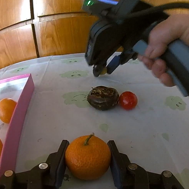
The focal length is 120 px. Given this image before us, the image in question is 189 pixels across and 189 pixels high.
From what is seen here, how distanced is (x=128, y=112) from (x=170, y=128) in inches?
2.69

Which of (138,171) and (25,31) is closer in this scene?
(138,171)

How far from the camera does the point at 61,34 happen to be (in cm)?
39.3

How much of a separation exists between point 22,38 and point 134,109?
1.483 feet

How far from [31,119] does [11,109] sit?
3.5cm

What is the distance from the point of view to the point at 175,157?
0.331 ft

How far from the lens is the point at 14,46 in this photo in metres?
0.361

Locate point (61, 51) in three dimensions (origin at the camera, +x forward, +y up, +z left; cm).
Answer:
(43.0, 17.1, 12.6)

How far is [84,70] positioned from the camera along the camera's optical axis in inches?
11.28

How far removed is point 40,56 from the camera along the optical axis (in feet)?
1.393

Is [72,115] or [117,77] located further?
[117,77]

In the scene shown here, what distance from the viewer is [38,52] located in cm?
41.4

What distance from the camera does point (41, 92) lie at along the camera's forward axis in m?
0.205

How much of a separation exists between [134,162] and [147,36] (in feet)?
0.434

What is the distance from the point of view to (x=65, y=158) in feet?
0.270

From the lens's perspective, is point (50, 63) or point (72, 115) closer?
point (72, 115)

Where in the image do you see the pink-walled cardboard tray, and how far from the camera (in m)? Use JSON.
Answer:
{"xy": [15, 121], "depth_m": 0.114}

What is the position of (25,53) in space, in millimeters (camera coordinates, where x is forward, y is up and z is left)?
(394, 173, 265)
